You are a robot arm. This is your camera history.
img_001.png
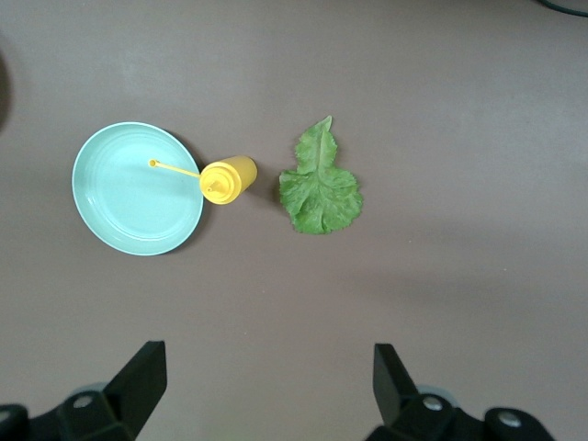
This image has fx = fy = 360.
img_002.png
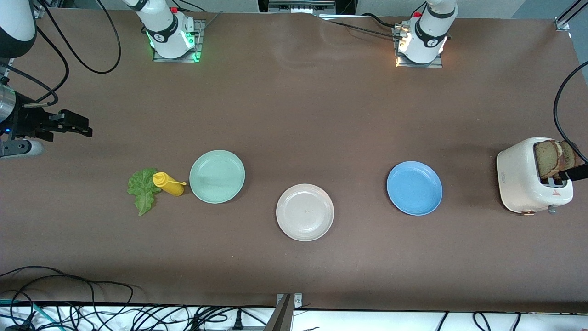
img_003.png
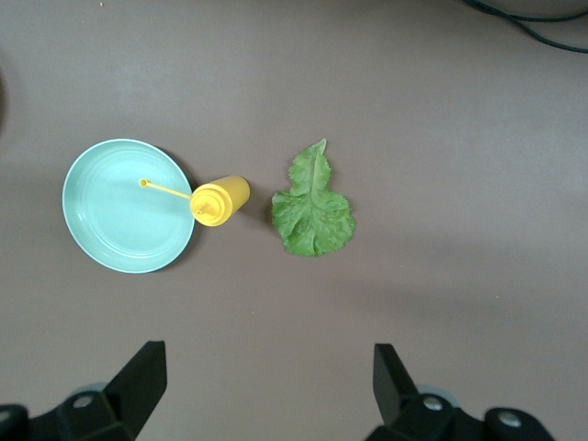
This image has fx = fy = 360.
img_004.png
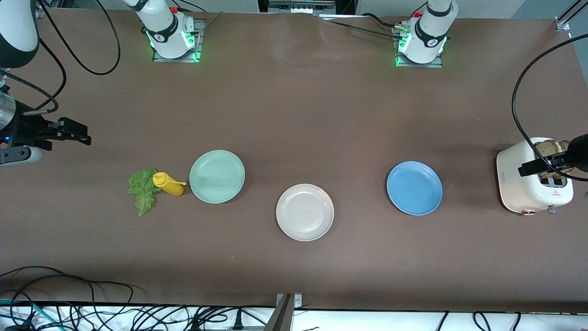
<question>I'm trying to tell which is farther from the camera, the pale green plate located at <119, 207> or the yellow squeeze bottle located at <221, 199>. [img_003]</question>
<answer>pale green plate</answer>
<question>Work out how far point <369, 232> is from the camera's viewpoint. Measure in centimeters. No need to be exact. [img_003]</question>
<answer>53</answer>
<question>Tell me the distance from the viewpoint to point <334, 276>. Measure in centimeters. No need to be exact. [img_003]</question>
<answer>55</answer>
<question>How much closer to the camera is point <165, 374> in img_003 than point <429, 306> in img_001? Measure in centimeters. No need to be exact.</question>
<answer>42</answer>
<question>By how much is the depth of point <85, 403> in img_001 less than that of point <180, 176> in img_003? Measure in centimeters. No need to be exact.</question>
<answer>40</answer>
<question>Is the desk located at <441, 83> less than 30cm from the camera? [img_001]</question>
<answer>no</answer>
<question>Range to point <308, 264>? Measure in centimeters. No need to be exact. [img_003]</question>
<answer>55</answer>
